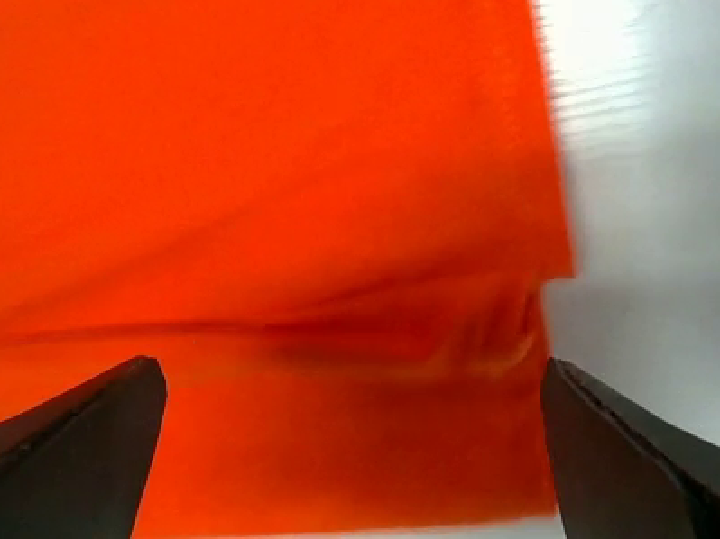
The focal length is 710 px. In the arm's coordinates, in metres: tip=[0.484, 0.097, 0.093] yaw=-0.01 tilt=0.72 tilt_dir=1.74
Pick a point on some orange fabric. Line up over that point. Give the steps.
Orange fabric: at (233, 143)
Going straight down, the gripper lands at: (402, 304)
Offset right in the picture ≈ -0.052 m
Offset up in the picture ≈ 0.049 m
Picture right, in the arm's axes = (cos(yaw), sin(yaw)) = (cos(-0.01), sin(-0.01)) = (1.000, -0.010)
Picture up, in the arm's axes = (-sin(yaw), cos(yaw)) = (0.010, 1.000)
Move = offset right · picture right + offset up · picture up = -0.052 · (1.000, -0.010) + 0.049 · (0.010, 1.000) = (-0.052, 0.050) m
Goal = tip + move = (0.484, 0.097) + (-0.052, 0.050) = (0.432, 0.147) m
Distance to move = √((-0.052)² + 0.050²) = 0.072 m
Lined up already (within 0.02 m)? 0.072 ≥ 0.02, so no
